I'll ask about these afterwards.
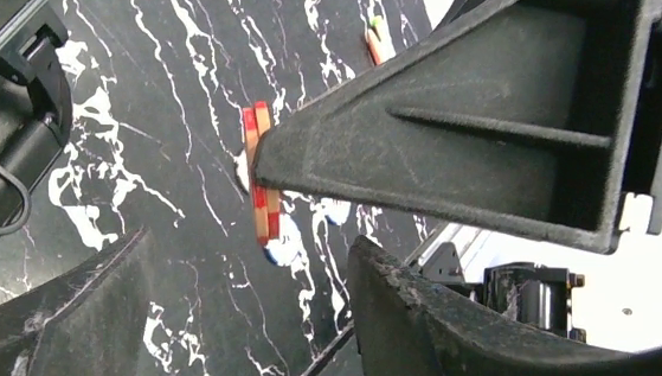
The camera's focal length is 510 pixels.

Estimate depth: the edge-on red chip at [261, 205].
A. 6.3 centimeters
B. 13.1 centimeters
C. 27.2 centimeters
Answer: B.
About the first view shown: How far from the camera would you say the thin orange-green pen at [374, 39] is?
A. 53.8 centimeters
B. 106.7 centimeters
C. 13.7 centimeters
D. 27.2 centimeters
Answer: A.
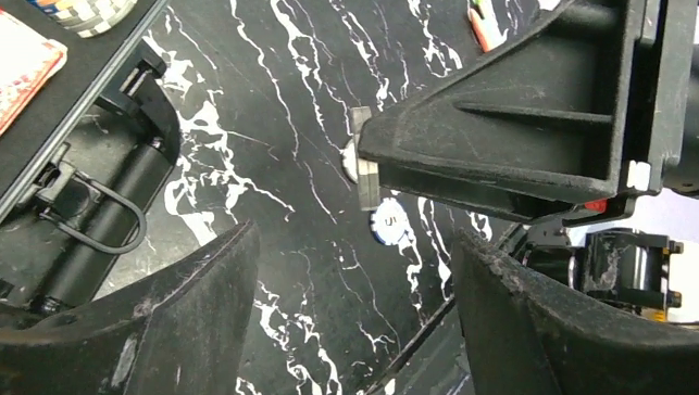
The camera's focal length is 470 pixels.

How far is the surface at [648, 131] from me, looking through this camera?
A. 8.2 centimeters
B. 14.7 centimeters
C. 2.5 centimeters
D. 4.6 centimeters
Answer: B.
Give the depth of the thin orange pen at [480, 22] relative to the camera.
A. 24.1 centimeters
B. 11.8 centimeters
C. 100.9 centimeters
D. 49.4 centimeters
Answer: D.
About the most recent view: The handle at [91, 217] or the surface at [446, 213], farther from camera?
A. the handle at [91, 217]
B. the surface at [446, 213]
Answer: B.
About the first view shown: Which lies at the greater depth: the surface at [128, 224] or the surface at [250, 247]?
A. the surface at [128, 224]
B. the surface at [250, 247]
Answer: B.
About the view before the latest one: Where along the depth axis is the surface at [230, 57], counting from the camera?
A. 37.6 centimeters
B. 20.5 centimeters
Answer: A.
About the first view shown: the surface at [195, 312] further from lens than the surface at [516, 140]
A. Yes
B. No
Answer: A.
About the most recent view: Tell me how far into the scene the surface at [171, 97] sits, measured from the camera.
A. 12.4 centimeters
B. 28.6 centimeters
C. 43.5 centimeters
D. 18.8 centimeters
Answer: B.
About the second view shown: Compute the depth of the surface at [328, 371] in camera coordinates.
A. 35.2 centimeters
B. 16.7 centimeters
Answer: A.
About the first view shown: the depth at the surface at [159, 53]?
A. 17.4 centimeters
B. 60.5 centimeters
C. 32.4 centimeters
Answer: C.
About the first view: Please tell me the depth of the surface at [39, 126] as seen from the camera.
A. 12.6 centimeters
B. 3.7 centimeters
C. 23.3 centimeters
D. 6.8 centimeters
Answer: C.
